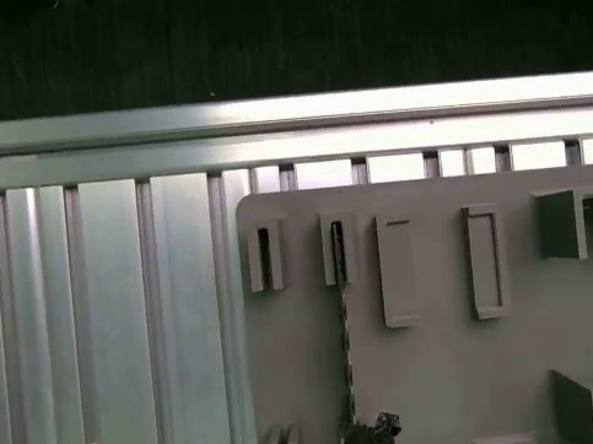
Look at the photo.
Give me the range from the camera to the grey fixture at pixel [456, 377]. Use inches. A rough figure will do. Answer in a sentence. The grey fixture at pixel [456, 377] sits 10 in from the camera.
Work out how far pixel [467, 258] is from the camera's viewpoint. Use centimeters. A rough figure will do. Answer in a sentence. Measured from the camera, pixel [467, 258] is 25 cm away.
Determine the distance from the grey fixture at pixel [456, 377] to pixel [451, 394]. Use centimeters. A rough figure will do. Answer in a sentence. As the crow flies, the grey fixture at pixel [456, 377] to pixel [451, 394] is 1 cm.
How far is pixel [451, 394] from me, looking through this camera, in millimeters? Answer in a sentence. Pixel [451, 394] lies at roughly 252 mm from the camera.
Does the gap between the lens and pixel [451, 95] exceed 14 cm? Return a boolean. True
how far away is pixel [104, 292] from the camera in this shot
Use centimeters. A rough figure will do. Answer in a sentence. From the lens, pixel [104, 292] is about 27 cm away.
